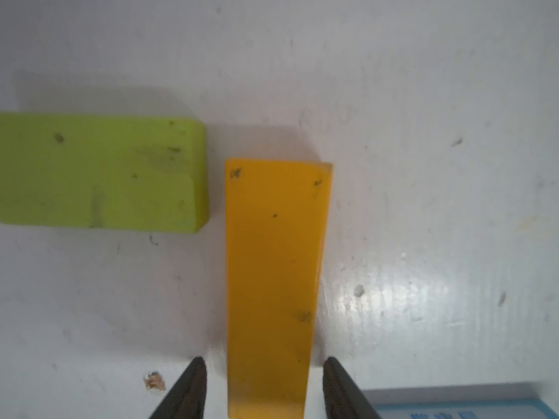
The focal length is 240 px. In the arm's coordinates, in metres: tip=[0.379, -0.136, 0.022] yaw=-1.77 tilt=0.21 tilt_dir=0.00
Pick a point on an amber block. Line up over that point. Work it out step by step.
Amber block: at (277, 277)
Where the gripper would land: (254, 363)
Error right in the image ~ 0.008 m
Error up in the image ~ 0.042 m
Image right, in the arm's axes = (cos(yaw), sin(yaw)) = (cos(-1.77), sin(-1.77)) = (-0.198, -0.980)
Image up, in the arm's axes = (-sin(yaw), cos(yaw)) = (0.980, -0.198)
Move = error right * image right + error up * image up = 0.008 * (-0.198, -0.980) + 0.042 * (0.980, -0.198) = (0.040, -0.016) m
Target = tip + move = (0.379, -0.136) + (0.040, -0.016) = (0.419, -0.152) m
Distance to move = sqrt(0.040**2 + (-0.016)**2) = 0.043 m
Lined up to begin with (within 0.02 m)? 0.043 >= 0.02, so no
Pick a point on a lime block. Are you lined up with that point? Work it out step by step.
Lime block: at (92, 170)
Where the gripper would land: (254, 363)
Error right in the image ~ -0.044 m
Error up in the image ~ 0.072 m
Image right, in the arm's axes = (cos(yaw), sin(yaw)) = (cos(-1.77), sin(-1.77)) = (-0.198, -0.980)
Image up, in the arm's axes = (-sin(yaw), cos(yaw)) = (0.980, -0.198)
Move = error right * image right + error up * image up = -0.044 * (-0.198, -0.980) + 0.072 * (0.980, -0.198) = (0.079, 0.029) m
Target = tip + move = (0.379, -0.136) + (0.079, 0.029) = (0.458, -0.107) m
Distance to move = sqrt(0.079**2 + 0.029**2) = 0.084 m
Lined up (within 0.02 m)? 0.084 >= 0.02, so no
